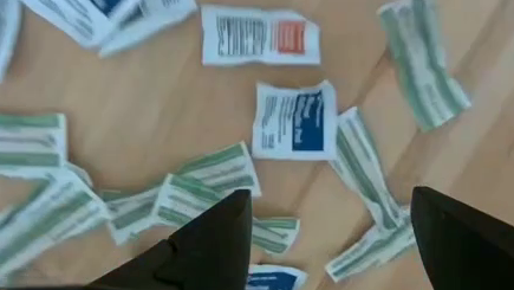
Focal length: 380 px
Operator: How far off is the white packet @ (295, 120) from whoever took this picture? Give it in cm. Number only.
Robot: 22
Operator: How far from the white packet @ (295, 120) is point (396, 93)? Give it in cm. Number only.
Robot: 6
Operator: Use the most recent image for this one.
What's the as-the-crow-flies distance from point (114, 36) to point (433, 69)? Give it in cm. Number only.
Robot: 17
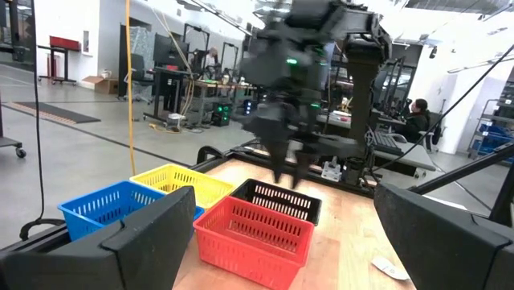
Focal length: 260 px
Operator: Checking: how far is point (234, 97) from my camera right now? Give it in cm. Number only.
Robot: 457
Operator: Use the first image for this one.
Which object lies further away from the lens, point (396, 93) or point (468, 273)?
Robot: point (396, 93)
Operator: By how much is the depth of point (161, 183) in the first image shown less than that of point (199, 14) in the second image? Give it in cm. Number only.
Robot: 428
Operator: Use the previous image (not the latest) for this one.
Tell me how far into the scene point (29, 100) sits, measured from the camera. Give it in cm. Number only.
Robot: 20
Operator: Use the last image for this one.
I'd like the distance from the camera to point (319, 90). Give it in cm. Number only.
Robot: 37
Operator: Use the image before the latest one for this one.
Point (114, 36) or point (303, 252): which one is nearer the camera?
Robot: point (114, 36)
